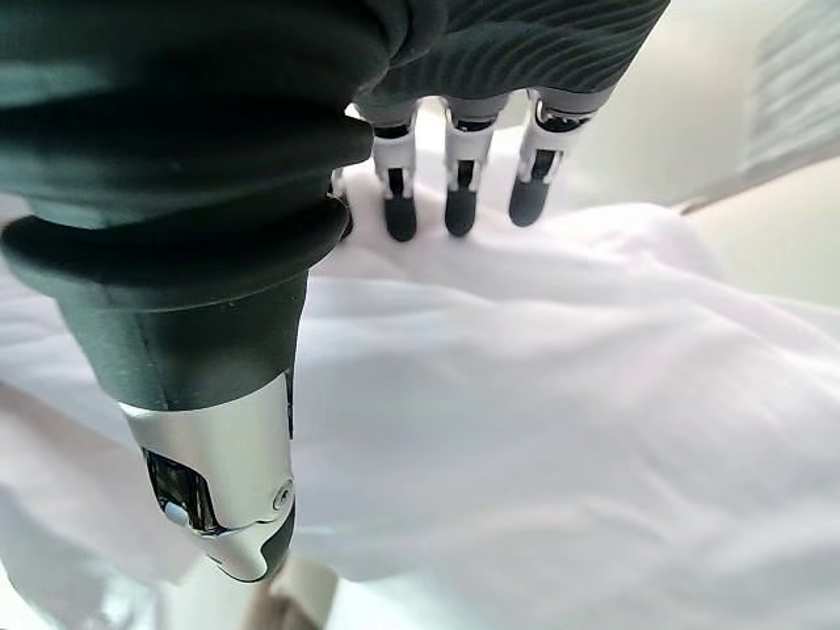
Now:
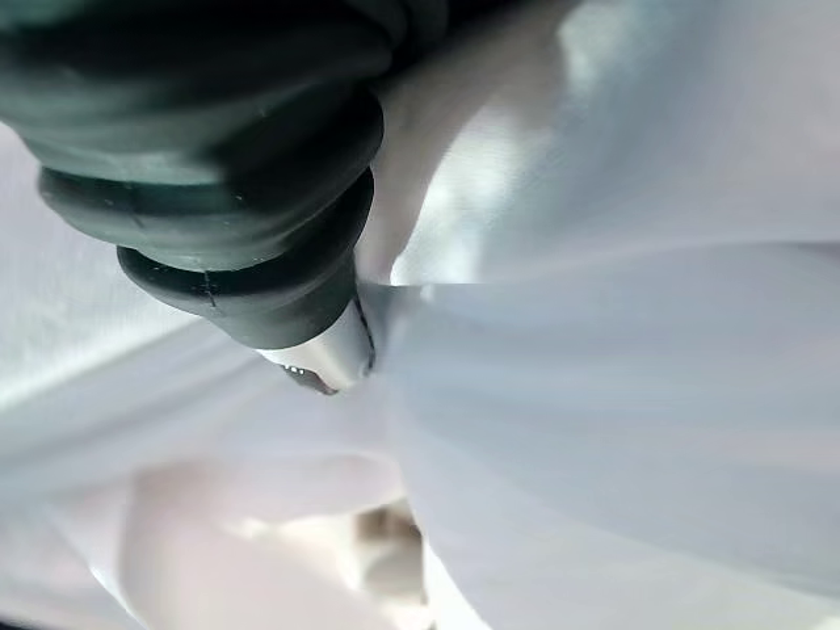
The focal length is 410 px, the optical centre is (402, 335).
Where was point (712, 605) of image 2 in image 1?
out of view
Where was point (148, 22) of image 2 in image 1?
on the gripper
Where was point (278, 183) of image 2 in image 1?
on the gripper
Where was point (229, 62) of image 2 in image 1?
on the gripper
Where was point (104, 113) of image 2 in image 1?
on the gripper
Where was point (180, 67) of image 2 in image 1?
on the gripper
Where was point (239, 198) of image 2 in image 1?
on the gripper
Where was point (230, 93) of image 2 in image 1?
on the gripper
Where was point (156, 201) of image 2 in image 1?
on the gripper
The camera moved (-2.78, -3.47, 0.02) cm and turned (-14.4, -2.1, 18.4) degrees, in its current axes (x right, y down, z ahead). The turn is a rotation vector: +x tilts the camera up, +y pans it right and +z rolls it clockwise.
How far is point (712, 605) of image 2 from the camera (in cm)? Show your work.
Same point in image 1: out of view, so can't triangulate
Estimated depth ≈ 17.8 cm
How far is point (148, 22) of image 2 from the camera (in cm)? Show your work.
Same point in image 1: it moves with the camera, so can't triangulate
Estimated depth ≈ 4.7 cm
